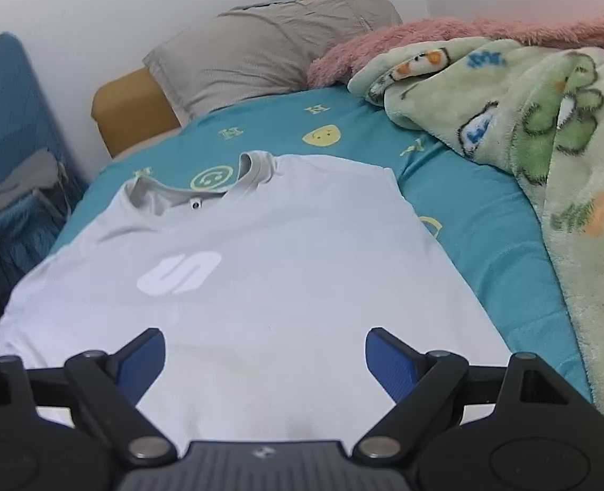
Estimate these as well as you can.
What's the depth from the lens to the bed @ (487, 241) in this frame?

about 0.358m

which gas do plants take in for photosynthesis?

Carbon dioxide

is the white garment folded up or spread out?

It's spread out flat.

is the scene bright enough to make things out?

Yes, it's evenly lit and the main objects are easy to see.

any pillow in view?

Yes, there's a greyish-beige pillow at the back.

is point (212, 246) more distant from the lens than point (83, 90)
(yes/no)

no

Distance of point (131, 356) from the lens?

about 0.096m

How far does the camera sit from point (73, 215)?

about 0.704m

